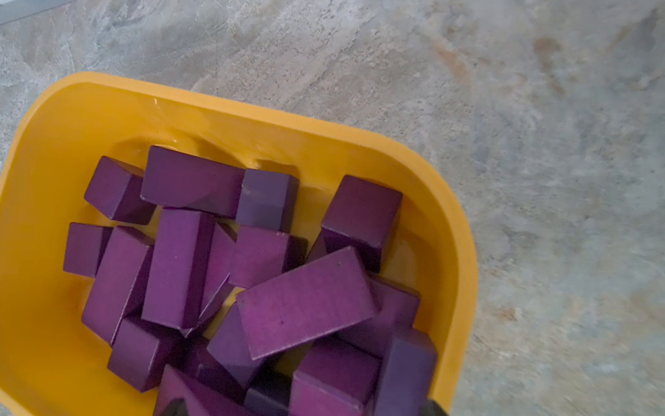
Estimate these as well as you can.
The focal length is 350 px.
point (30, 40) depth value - 10.8 inches.
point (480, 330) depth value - 6.2 inches.
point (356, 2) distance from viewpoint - 7.9 inches.
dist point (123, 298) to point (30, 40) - 9.6 inches.
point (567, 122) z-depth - 6.4 inches.
